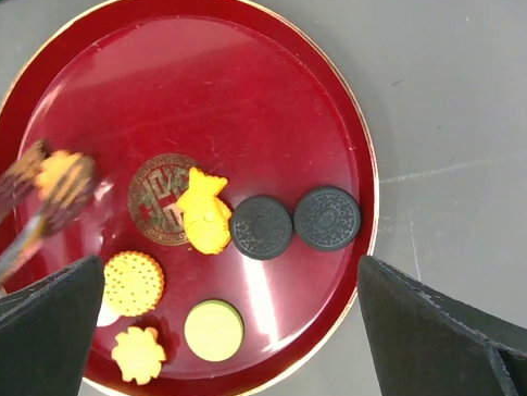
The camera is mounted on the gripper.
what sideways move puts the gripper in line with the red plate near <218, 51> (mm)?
11 mm left, approximately.
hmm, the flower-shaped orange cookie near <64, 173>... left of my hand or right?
Should be left.
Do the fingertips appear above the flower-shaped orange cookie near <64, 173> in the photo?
No.
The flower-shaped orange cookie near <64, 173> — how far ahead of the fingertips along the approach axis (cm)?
About 14.3 cm, forward only.
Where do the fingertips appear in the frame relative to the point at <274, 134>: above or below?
The fingertips appear below the point at <274, 134> in the frame.
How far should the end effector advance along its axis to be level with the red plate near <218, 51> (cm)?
Estimated 21.2 cm.
